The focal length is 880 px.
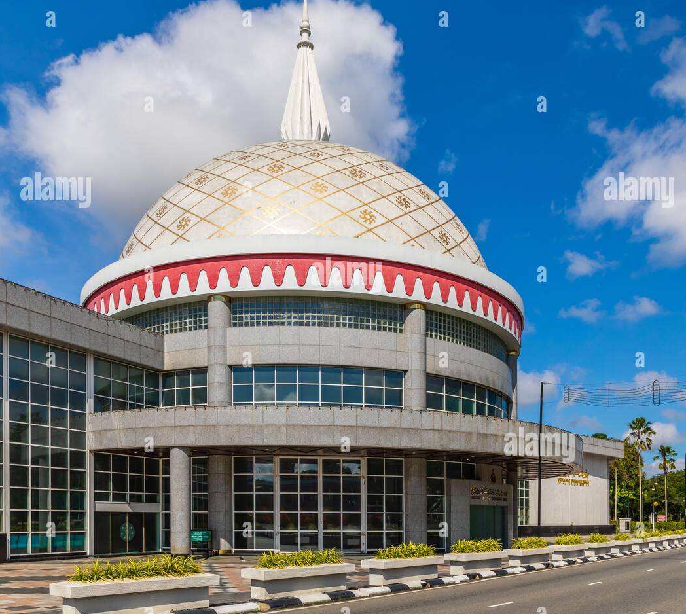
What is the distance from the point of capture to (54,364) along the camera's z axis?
3721 cm

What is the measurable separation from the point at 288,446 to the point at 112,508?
9043 millimetres

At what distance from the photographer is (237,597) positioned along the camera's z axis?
20.7 metres

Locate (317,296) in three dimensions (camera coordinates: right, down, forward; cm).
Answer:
(-121, -49, 4222)

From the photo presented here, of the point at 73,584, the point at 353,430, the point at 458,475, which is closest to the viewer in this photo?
the point at 73,584

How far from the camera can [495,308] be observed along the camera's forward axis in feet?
159

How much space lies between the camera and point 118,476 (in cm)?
4034

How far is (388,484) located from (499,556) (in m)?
10.7

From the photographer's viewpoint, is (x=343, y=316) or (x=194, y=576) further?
(x=343, y=316)

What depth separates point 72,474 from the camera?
3762 cm

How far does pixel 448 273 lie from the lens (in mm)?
44539

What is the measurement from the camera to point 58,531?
119 ft

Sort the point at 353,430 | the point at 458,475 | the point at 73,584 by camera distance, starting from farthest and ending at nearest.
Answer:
the point at 458,475 → the point at 353,430 → the point at 73,584

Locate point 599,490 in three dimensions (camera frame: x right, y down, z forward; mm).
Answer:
(22837, 16356, 78321)

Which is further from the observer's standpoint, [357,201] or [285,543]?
[357,201]

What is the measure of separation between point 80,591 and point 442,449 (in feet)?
81.7

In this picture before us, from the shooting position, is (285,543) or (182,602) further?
(285,543)

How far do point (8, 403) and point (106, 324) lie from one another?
279 inches

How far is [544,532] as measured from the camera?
6766 cm

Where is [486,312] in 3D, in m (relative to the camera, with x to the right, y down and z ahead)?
(7.74, 0.30, 47.35)

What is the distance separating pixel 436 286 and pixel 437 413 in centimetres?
756

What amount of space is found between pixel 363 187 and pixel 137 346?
50.0 feet

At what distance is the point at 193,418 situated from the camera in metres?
37.5
